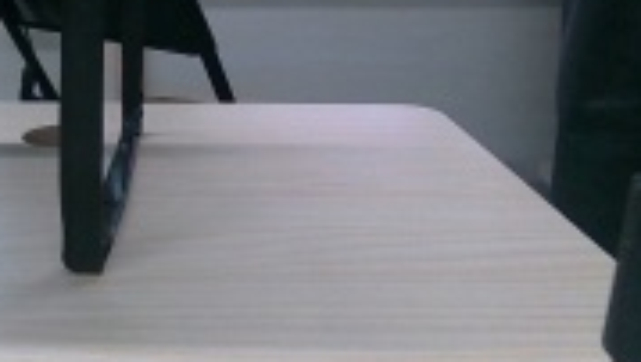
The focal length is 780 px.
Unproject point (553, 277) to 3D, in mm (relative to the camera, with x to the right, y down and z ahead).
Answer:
(91, 39, 344)

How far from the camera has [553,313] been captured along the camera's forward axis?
12.46 inches

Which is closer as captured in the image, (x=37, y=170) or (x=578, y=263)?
(x=578, y=263)

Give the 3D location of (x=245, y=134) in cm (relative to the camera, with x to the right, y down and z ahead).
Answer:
(-5.0, -3.0, 50.5)

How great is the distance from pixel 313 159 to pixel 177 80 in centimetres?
121.6

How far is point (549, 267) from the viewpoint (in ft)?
1.161

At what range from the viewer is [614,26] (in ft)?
4.338

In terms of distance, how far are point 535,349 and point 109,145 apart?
0.274 m

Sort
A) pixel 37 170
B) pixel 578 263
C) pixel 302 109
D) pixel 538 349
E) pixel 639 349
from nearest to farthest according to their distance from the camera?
1. pixel 639 349
2. pixel 538 349
3. pixel 578 263
4. pixel 37 170
5. pixel 302 109

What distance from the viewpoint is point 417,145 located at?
1.647 ft

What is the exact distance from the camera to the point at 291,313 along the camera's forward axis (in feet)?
0.975

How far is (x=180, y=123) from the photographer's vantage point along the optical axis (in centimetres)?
51.9

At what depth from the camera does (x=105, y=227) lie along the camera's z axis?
1.099ft

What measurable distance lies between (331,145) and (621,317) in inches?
15.41

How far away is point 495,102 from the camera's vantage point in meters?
1.711

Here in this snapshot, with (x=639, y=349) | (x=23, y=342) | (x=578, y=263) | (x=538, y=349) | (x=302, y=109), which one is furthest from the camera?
(x=302, y=109)

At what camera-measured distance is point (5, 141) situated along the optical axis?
1.515 feet

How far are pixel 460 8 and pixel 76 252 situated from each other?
1.432m

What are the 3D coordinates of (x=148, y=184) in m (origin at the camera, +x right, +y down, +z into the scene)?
(-0.092, 0.002, 0.412)

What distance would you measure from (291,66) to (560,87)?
0.514m

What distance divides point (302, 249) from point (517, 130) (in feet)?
4.770

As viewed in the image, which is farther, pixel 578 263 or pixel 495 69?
pixel 495 69

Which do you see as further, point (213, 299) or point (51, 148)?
point (51, 148)
